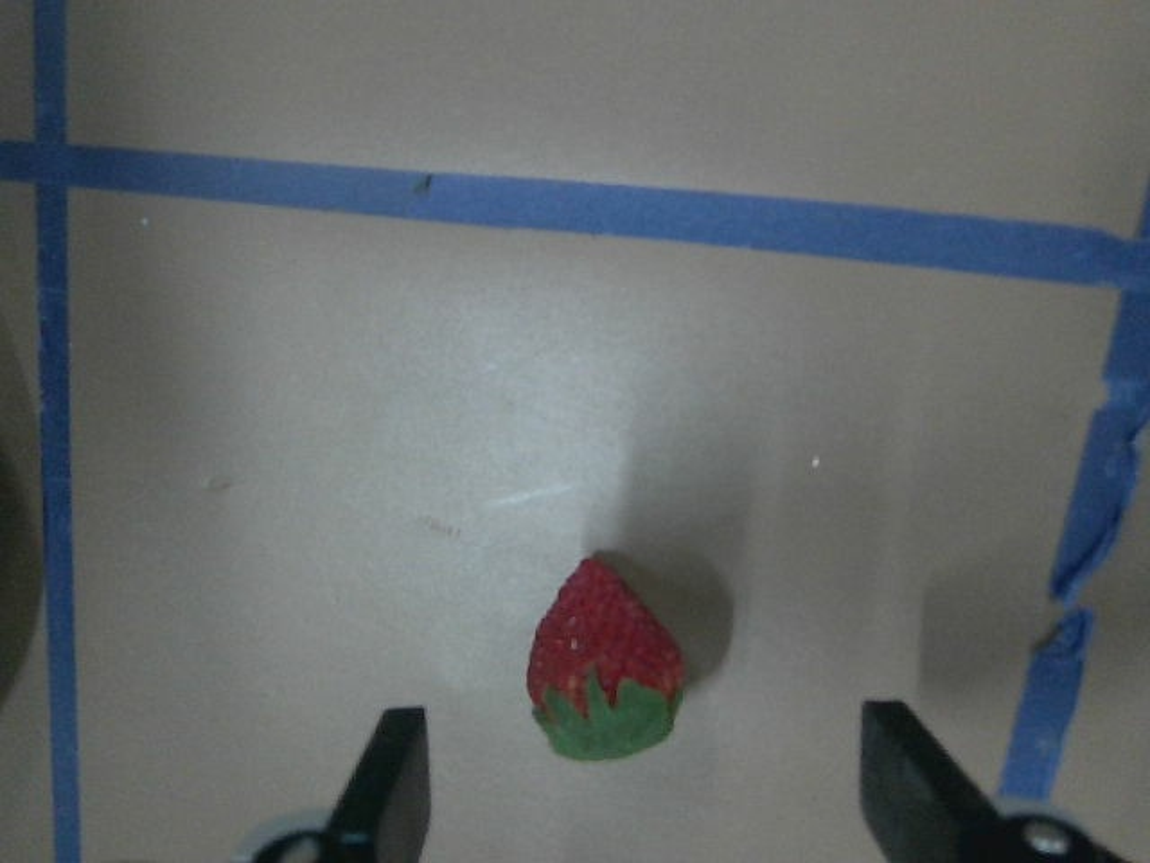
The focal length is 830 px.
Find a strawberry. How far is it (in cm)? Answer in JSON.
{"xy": [604, 669], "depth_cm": 15.4}
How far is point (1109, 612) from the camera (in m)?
0.155
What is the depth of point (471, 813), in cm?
20.2
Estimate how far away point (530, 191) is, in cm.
17.1
